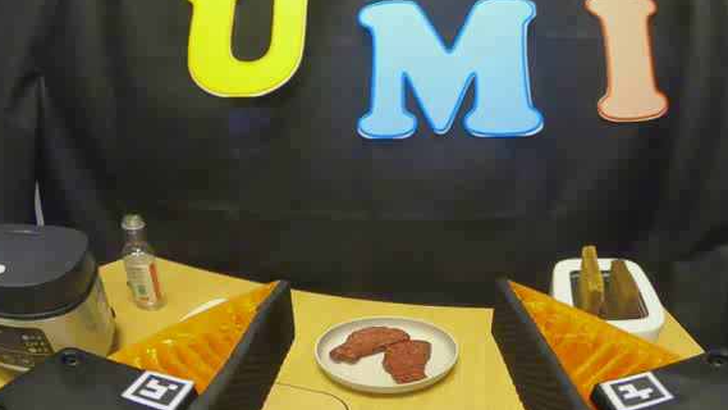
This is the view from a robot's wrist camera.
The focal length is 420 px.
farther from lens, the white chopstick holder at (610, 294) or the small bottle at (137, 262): the small bottle
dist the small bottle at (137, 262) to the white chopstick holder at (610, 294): 0.70 metres
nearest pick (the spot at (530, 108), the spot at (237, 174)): the spot at (530, 108)
